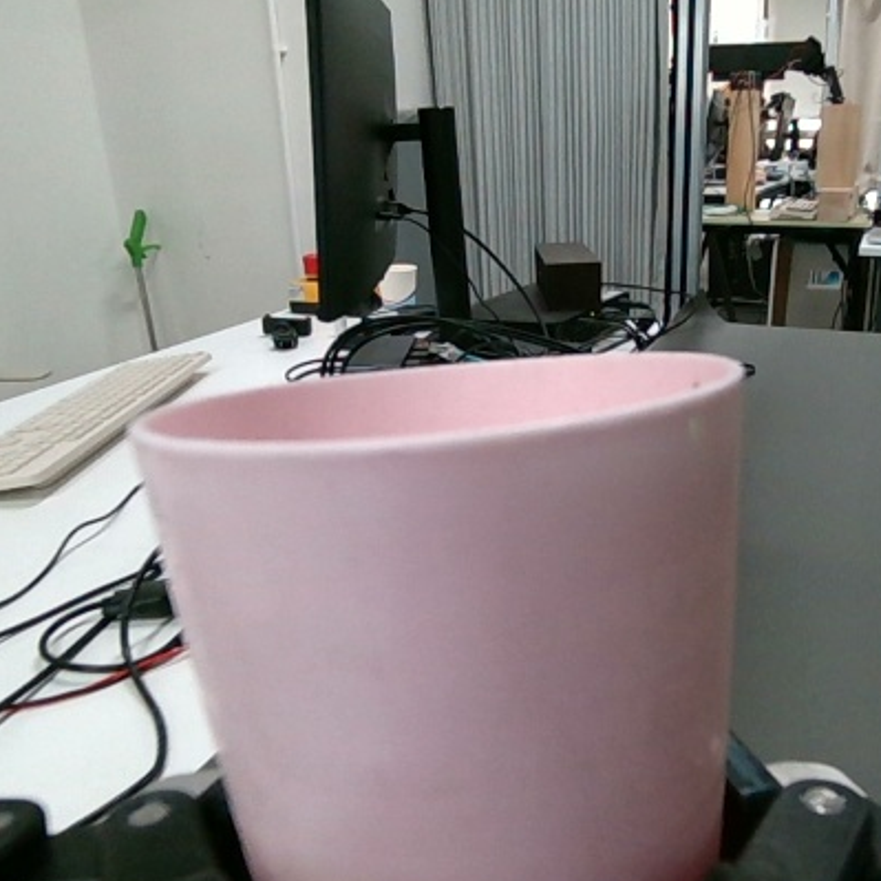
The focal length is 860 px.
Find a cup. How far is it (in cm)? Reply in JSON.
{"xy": [455, 579], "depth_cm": 9.4}
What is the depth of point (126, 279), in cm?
254.9
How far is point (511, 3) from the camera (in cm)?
240.3
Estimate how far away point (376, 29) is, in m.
0.92
